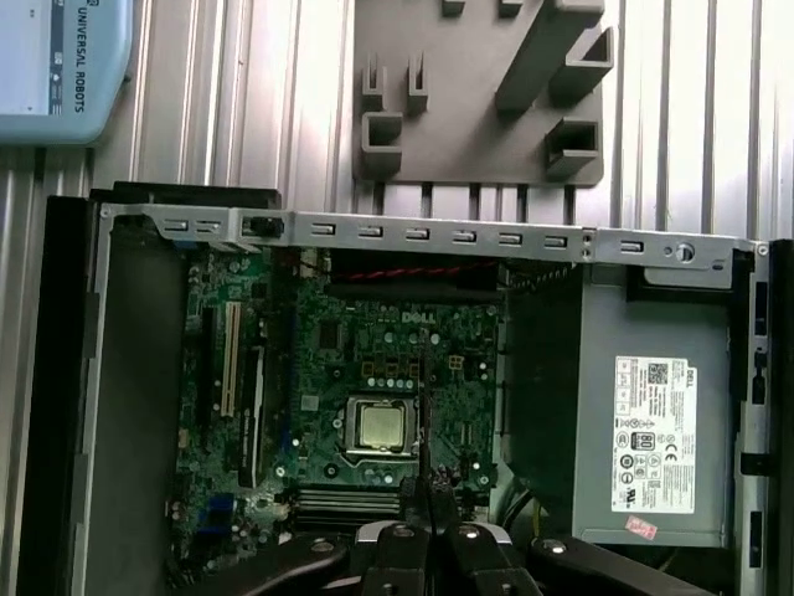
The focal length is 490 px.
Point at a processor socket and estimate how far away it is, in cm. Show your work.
Pixel: (379, 422)
Edge pixels: (379, 455), (383, 396)
Apparent size = sqrt((383 - 379)^2 + (455 - 396)^2) = 59 px
Real size: about 4.6 cm
Distance = focal length * real size / apparent size = 490 * 4.6 / 59 = 38.2 cm
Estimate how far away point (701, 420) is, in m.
0.247
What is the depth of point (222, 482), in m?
0.376
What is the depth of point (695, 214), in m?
0.409
